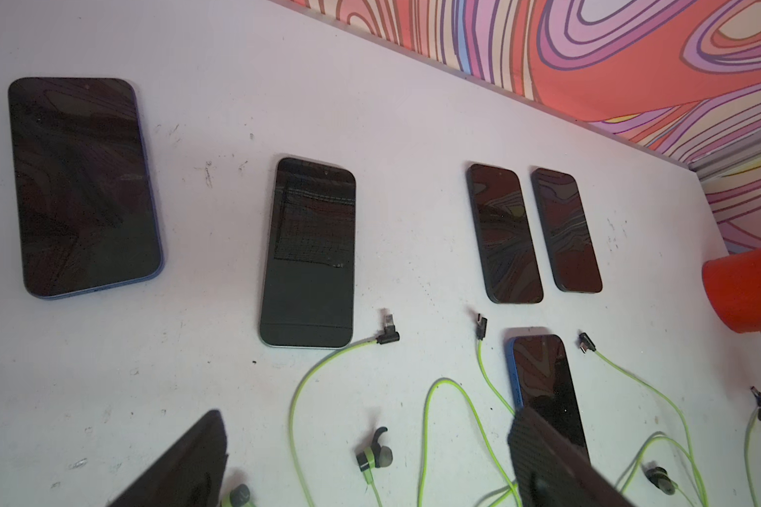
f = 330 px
1. For the phones, what's the left/right correction for the gripper?
From here, 19.0 centimetres to the left.
2. How deep is the phones relative to the fingertips, in the gripper's pointing direction?
The phones: 15.0 centimetres.
3. vertical offset, wrist-cam image, gripper line to the phones
The phones is 2.2 centimetres up.
